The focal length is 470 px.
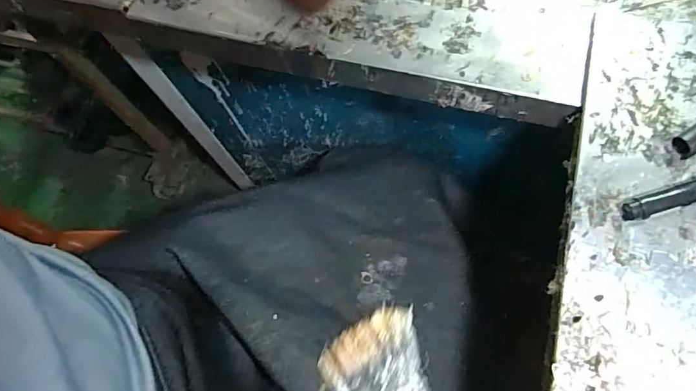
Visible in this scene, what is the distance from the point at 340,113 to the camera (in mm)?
627

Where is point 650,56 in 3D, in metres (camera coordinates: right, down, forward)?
(0.251, -0.115, 0.361)

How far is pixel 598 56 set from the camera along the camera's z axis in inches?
14.45

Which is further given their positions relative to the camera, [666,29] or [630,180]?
[666,29]

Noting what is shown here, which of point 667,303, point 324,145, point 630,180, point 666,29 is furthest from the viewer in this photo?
point 324,145

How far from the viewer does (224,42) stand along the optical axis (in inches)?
17.26

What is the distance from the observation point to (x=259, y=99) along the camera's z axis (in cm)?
65.0

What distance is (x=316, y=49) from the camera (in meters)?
0.414

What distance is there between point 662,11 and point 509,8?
0.133 meters

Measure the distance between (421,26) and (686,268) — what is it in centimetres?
28.2

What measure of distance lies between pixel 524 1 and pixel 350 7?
0.519 feet

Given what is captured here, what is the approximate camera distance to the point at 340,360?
0.423 feet

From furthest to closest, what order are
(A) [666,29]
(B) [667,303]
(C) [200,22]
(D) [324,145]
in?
(D) [324,145], (C) [200,22], (A) [666,29], (B) [667,303]

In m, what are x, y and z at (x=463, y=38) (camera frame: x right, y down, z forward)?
(0.102, -0.139, 0.397)

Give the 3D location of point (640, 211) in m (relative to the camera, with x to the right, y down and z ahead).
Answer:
(0.205, 0.011, 0.310)

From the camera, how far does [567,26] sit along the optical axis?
388 mm

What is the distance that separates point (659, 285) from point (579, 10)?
9.65 inches

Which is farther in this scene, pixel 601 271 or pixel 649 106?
pixel 649 106

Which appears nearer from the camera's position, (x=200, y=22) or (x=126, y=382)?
(x=126, y=382)

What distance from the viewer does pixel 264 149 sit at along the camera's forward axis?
32.46 inches

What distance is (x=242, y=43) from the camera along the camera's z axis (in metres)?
0.433

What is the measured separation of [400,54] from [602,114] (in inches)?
6.83

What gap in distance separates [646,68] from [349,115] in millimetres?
362
